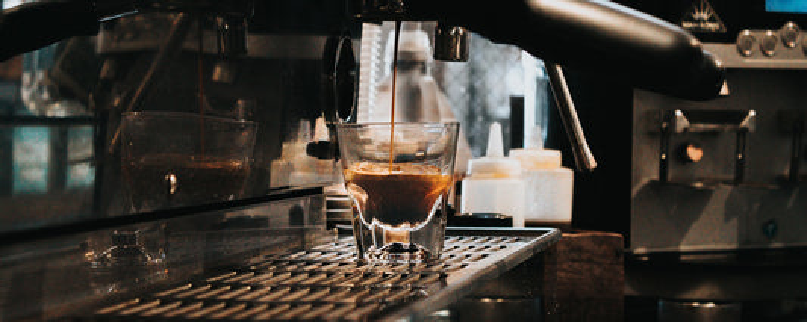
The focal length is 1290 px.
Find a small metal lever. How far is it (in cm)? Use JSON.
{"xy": [570, 118], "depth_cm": 90.7}
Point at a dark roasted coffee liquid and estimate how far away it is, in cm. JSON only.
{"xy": [397, 192], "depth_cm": 82.0}
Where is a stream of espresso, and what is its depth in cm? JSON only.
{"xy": [394, 94], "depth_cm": 87.9}
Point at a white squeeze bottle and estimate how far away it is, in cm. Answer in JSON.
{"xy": [494, 182], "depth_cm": 132.8}
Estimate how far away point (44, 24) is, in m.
0.672
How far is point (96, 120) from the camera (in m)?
0.693
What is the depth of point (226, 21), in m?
0.808
